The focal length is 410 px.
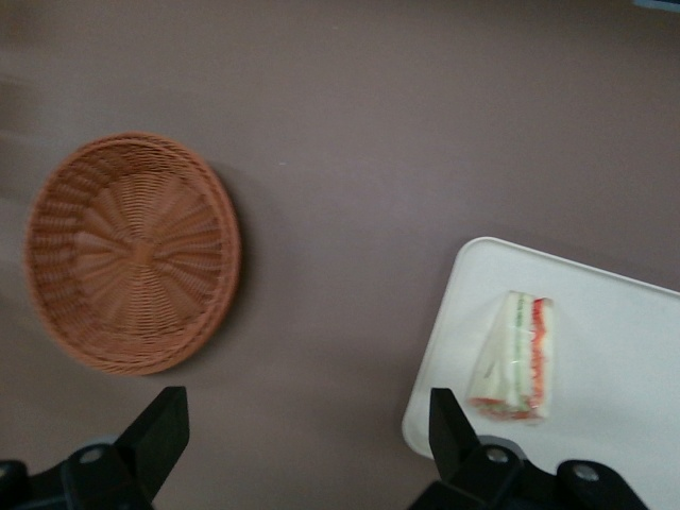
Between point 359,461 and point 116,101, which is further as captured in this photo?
point 116,101

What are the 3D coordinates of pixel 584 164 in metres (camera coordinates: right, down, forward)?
(0.272, -0.108, 0.461)

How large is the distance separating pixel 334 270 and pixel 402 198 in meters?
0.12

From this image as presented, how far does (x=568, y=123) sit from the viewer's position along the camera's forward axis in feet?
1.52

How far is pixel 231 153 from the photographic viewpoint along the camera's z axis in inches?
20.85

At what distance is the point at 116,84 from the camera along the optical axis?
56.0 cm

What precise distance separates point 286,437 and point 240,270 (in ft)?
0.71

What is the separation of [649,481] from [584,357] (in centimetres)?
14.5

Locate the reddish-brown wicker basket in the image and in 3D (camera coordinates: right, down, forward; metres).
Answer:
[133, 252], at (-0.275, -0.011, 0.538)

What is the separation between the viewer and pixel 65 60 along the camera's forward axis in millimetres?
575

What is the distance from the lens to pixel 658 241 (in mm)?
447

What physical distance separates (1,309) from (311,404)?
466 mm

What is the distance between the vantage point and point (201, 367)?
53.0 cm

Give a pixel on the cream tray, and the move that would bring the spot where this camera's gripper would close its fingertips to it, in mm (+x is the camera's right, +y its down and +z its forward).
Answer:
(627,320), offset (324, 13, 285)

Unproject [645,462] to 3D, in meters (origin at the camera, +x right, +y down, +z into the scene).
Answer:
(0.327, 0.219, 0.444)

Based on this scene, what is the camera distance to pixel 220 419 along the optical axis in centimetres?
52.5

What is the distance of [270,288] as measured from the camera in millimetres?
517

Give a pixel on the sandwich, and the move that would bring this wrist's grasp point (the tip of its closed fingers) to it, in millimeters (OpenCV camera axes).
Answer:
(517, 356), offset (205, 54, 289)

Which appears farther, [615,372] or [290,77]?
[290,77]

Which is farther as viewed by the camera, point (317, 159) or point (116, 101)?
point (116, 101)
